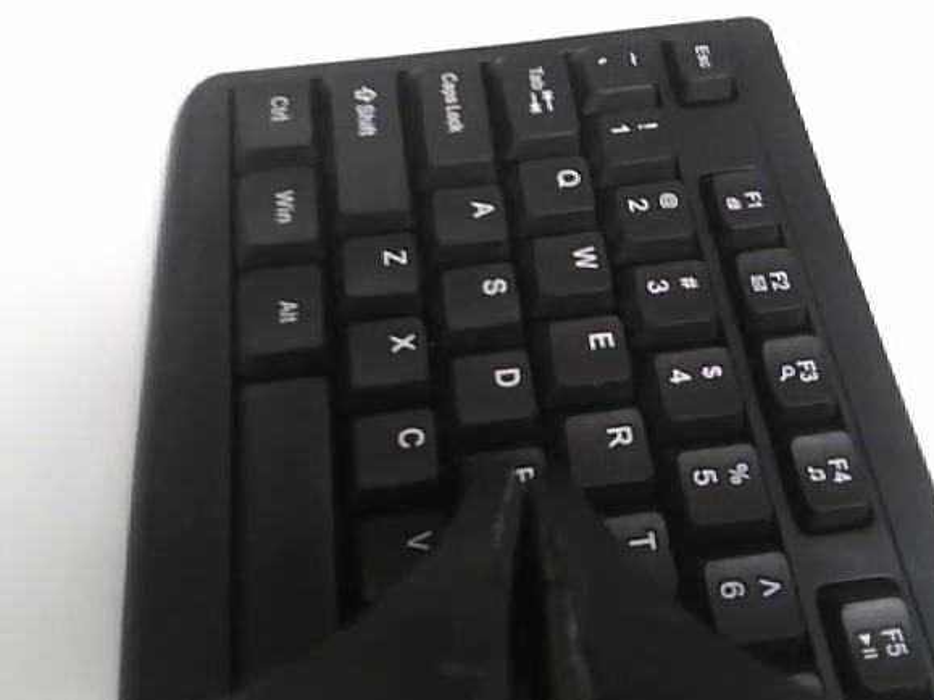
Measured in the wrist cam image, the stiff keyboard at pixel 202,391's vertical distance from the end effector's aim line is 13 mm up.
The side offset from the fingertips to the stiff keyboard at pixel 202,391 works out to 60 mm left.
